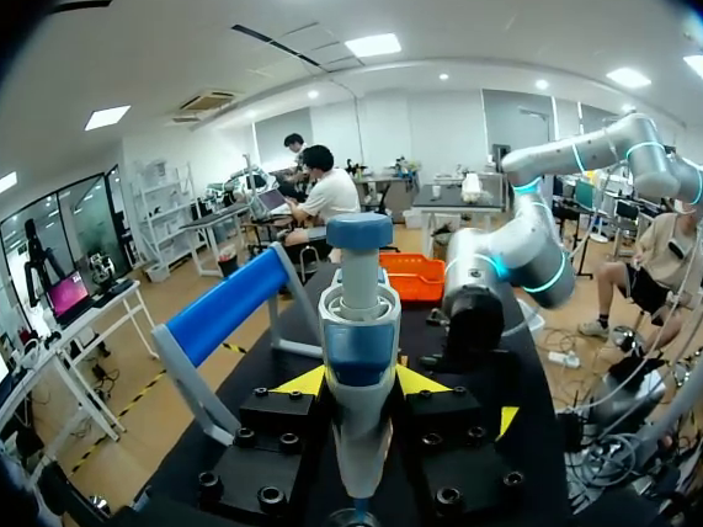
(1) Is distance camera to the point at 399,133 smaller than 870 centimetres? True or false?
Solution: True.
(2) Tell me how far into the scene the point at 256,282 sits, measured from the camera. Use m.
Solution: Approximately 0.416 metres.
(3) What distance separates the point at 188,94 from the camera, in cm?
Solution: Approximately 258.1 centimetres.
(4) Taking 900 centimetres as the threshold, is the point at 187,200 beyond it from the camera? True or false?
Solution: False.
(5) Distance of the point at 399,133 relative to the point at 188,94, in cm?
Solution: Approximately 389.2 centimetres.
